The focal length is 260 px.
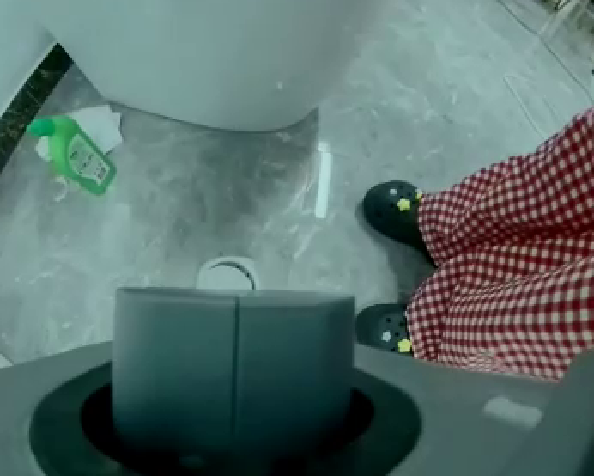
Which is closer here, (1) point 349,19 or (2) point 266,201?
(1) point 349,19

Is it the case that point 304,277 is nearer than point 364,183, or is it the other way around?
point 304,277

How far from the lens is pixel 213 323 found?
68 millimetres

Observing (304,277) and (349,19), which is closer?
(349,19)

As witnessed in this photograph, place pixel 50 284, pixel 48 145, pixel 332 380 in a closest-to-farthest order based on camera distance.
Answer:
pixel 332 380 < pixel 48 145 < pixel 50 284

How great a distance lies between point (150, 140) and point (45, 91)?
43.5 cm

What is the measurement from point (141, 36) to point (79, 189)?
14.36 inches

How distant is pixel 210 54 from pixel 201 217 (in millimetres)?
304

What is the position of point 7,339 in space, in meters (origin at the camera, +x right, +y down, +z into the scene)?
(-0.601, 0.258, 0.334)

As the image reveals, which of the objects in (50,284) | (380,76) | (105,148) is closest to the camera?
(50,284)

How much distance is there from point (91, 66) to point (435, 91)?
3.049 feet

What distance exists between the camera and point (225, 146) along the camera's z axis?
533 mm

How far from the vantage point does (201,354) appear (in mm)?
67

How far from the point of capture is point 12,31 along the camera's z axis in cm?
26.4

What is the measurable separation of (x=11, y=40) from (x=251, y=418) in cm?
88.3

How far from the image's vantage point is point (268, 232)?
1.685 ft

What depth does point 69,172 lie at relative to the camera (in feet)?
1.094

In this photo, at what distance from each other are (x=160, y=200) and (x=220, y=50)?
31.6 cm

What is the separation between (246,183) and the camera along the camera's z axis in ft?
1.723

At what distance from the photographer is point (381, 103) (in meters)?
0.649

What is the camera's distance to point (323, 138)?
1.924 feet

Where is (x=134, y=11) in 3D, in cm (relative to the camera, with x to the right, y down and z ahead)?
(-21.8, -33.3, 24.1)

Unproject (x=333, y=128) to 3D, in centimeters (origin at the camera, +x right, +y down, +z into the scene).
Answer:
(9.6, -25.9, 59.9)
